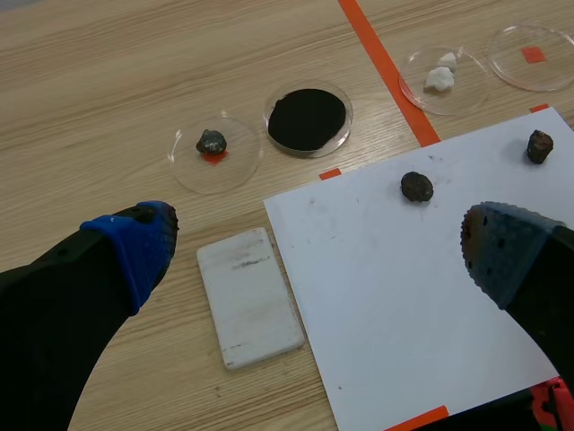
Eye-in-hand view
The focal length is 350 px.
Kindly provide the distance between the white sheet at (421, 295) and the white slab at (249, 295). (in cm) About 13.8 centimetres apart.
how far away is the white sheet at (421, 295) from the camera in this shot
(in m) Maybe 0.282 metres.
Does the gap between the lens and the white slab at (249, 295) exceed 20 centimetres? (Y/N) Y
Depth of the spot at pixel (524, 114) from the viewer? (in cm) I'd estimate 34.2 centimetres.
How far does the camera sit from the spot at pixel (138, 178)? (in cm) Somewhere near 34.9 centimetres.
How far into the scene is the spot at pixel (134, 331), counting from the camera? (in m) 0.289 metres.
